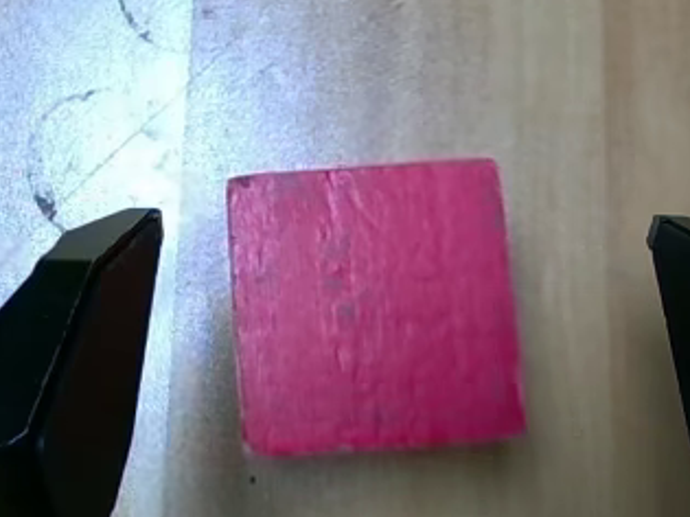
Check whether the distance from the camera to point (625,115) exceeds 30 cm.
No
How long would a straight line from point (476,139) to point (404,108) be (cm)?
1.5
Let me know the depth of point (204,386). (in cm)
15.9
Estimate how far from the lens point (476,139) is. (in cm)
16.9
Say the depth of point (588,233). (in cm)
16.4
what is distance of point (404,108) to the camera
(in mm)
170
